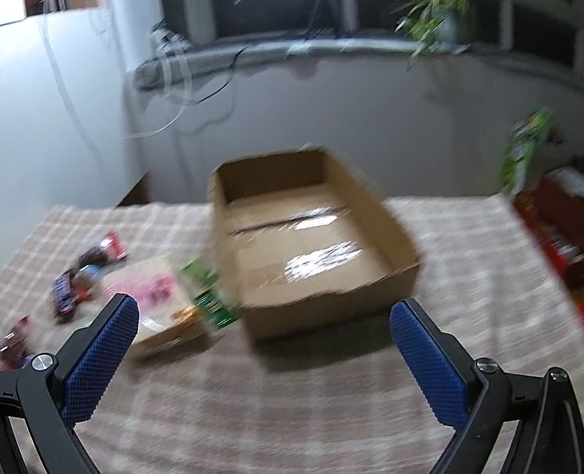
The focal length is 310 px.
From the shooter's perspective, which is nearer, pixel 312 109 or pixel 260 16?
pixel 312 109

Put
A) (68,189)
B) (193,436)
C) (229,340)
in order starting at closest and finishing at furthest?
(193,436)
(229,340)
(68,189)

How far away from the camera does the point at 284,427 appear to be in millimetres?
193

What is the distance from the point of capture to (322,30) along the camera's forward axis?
644mm

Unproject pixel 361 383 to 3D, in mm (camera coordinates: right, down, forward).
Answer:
(56, 116, 218)

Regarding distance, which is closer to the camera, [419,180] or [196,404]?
[196,404]

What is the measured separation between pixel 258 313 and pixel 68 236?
370 millimetres

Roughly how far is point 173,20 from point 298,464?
4.745 ft

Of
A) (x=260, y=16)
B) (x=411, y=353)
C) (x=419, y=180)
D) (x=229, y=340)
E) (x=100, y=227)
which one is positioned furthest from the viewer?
(x=260, y=16)

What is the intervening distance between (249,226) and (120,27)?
69.2cm

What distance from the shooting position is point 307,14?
44.78 inches

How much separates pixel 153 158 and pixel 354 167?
22.60 inches

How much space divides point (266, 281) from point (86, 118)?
579 mm

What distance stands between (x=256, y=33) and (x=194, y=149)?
84.7 cm

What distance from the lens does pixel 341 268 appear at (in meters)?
0.32

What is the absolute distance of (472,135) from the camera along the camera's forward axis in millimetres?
701

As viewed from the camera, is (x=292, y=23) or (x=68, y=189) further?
(x=292, y=23)

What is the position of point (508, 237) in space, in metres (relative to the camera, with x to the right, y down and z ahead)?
(0.287, 0.008, 0.329)

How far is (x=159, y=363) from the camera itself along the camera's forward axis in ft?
0.77

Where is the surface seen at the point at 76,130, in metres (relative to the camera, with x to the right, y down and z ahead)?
(-0.462, -0.223, 0.507)

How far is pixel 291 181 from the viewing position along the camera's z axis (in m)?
0.44

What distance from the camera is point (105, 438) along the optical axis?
17.1 cm

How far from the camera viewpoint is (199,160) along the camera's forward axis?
0.80 m
